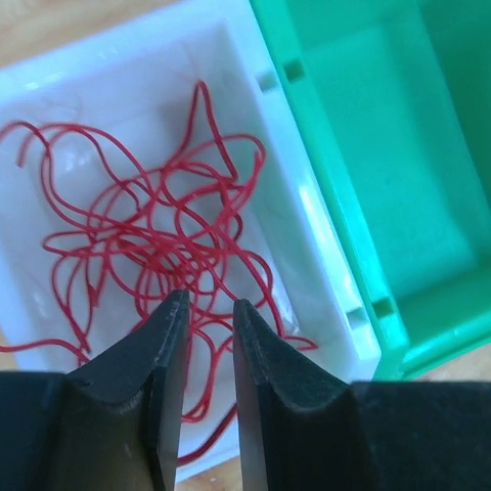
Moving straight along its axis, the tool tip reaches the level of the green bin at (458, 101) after 5 in.
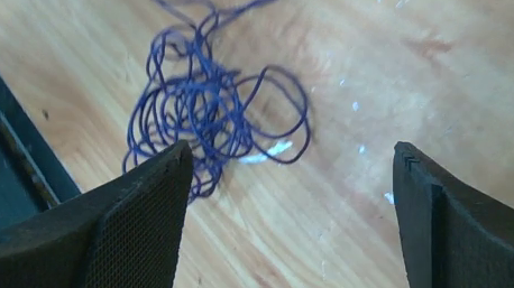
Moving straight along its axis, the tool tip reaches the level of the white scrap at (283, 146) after 2 in.
